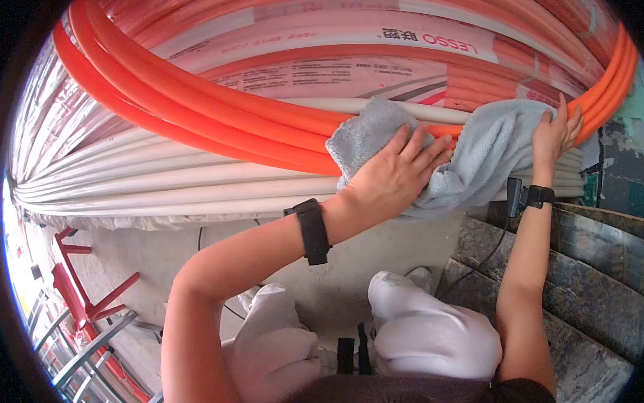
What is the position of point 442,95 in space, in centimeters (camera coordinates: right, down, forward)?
(18.2, -16.6, 27.7)

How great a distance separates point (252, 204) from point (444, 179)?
0.285 metres

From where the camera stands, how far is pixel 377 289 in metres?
0.423

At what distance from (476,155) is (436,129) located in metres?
0.067

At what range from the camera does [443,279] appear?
502 millimetres

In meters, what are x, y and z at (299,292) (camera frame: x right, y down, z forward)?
(-0.060, 0.228, 0.519)

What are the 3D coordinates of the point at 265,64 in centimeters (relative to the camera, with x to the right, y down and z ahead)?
(-8.3, -19.3, 26.1)

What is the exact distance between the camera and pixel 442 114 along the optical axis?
0.897ft

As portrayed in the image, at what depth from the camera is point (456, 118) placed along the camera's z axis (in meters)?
0.272

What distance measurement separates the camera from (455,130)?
266 millimetres

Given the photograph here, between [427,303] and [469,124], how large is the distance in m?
0.268

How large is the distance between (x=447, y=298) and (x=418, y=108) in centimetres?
48.1

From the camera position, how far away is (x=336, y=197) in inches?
9.22

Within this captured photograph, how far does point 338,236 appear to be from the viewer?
0.235 meters

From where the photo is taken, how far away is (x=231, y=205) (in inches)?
13.68

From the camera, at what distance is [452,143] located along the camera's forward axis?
26.2 centimetres
